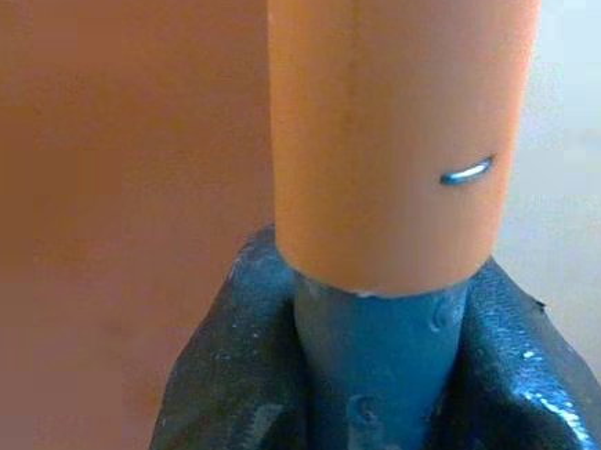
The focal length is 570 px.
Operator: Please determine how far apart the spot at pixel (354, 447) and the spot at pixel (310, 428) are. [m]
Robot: about 0.006 m
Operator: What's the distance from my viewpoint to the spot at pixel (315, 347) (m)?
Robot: about 0.065 m
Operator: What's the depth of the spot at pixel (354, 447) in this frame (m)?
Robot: about 0.071 m
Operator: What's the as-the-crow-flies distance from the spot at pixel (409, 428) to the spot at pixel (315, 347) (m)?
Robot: about 0.016 m
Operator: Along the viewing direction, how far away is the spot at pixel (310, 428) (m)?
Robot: about 0.073 m
